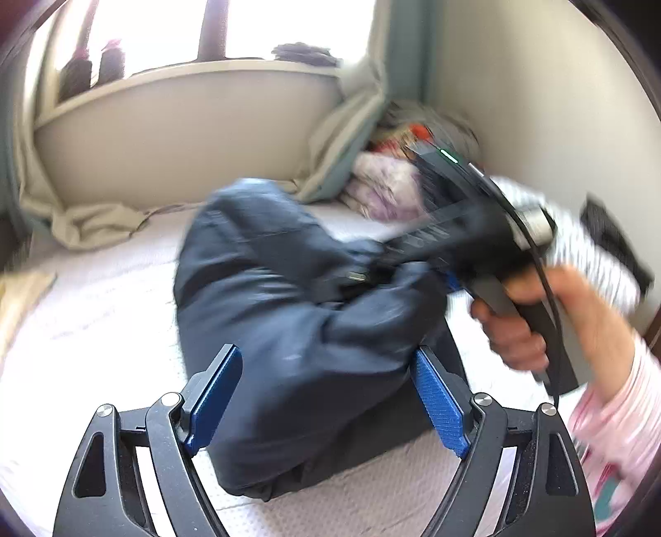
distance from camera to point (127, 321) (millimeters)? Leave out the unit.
353

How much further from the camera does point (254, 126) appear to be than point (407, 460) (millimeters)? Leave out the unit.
577

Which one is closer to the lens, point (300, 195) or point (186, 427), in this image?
point (186, 427)

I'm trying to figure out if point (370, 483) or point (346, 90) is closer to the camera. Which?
point (370, 483)

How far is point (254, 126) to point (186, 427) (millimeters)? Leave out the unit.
974

